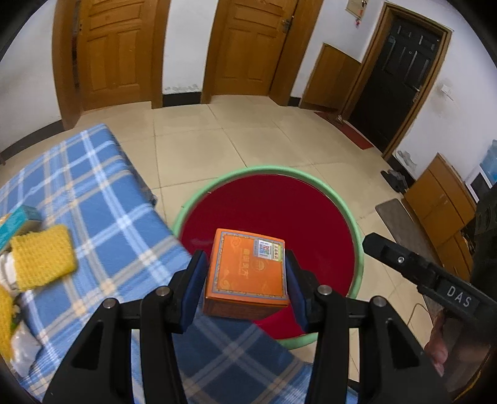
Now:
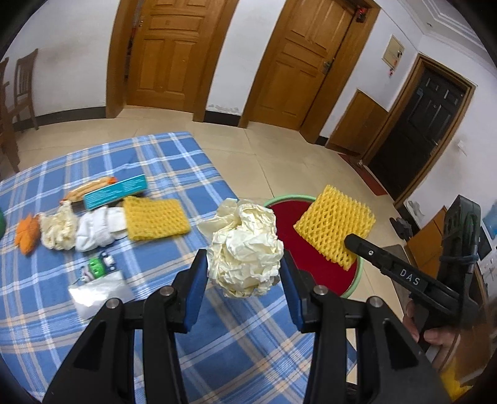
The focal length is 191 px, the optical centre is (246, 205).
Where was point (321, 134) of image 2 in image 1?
[292, 94]
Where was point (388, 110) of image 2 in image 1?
[361, 61]
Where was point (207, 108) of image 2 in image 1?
[163, 92]
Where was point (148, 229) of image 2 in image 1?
[34, 276]
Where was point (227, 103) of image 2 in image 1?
[184, 82]
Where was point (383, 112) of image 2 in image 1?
[355, 64]
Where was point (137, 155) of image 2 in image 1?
[44, 172]
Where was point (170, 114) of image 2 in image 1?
[128, 108]
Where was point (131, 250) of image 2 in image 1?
[33, 301]
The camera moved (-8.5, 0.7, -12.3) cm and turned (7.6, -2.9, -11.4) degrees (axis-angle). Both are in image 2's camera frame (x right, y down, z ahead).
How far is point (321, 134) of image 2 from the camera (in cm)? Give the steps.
Same point in image 1: (292, 94)
Lens distortion: too large to triangulate
Depth by eye ≈ 209.4 cm
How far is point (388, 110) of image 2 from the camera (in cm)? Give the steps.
Same point in image 1: (361, 61)
Lens distortion: too large to triangulate
Depth by eye ≈ 184.9 cm
